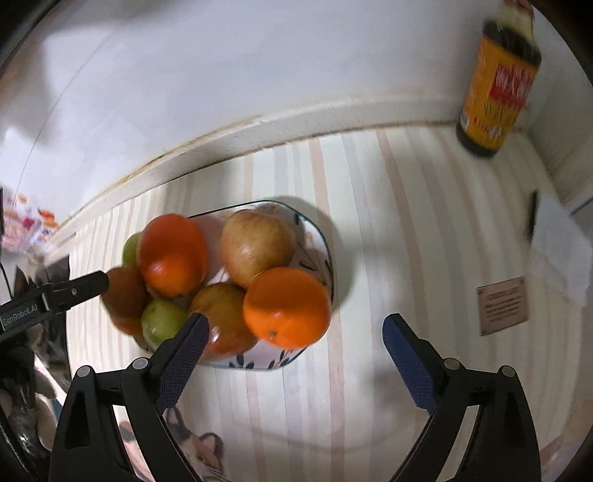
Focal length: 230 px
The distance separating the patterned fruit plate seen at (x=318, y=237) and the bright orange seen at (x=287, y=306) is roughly 2.9 in.
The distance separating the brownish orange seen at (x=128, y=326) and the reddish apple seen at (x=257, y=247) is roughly 7.2 in.
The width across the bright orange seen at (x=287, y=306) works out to 2.4 in.
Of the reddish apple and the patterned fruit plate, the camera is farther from the patterned fruit plate.
